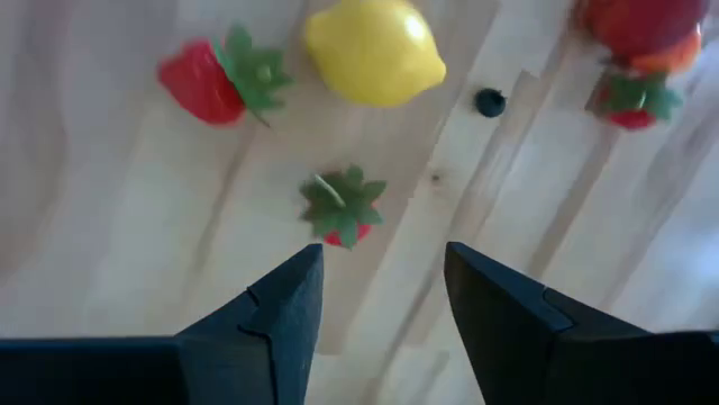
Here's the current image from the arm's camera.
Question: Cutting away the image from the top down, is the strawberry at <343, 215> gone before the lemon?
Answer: no

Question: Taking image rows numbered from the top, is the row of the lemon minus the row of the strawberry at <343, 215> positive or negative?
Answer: negative

